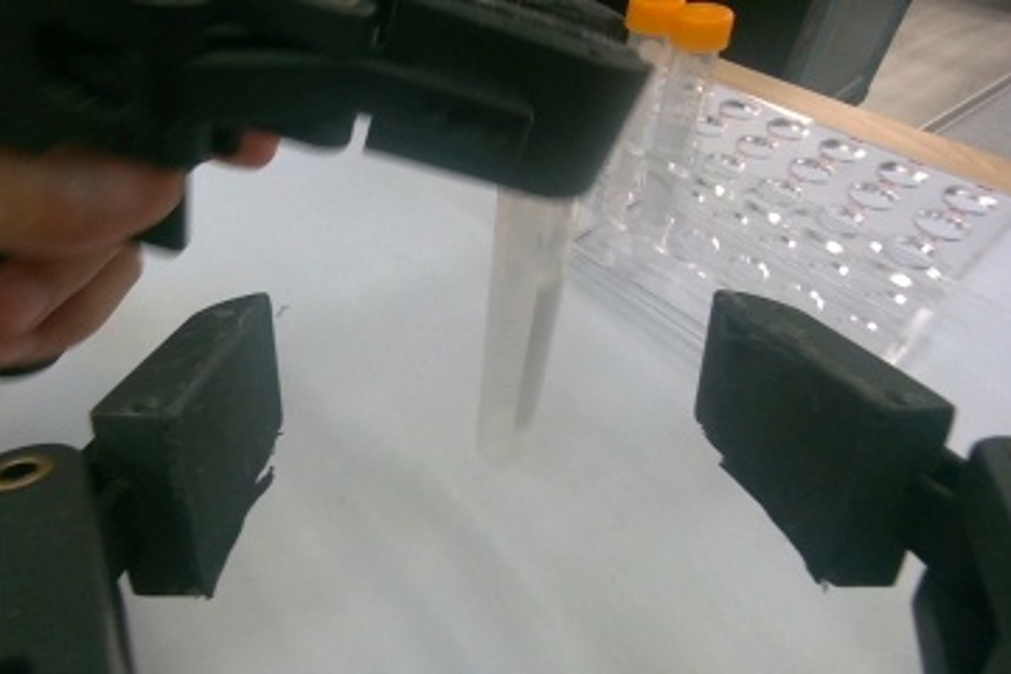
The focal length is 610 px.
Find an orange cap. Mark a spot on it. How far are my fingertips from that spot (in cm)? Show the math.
Where the fingertips would meet: pixel (494, 372), depth ≈ 11.2 cm
Orange cap: pixel (700, 29), depth ≈ 21.4 cm
Forward = object depth − fingertip depth = 21.4 − 11.2 = 10.2 cm
Right of the fingertips ≈ 8.1 cm
Down from the fingertips ≈ -11.5 cm
Distance = √(forward² + right² + down²) = √(10.2² + 8.1² + (-11.5)²) = 17.4 cm
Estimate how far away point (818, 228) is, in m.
0.22
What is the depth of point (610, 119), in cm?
9.2
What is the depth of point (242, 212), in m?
0.34
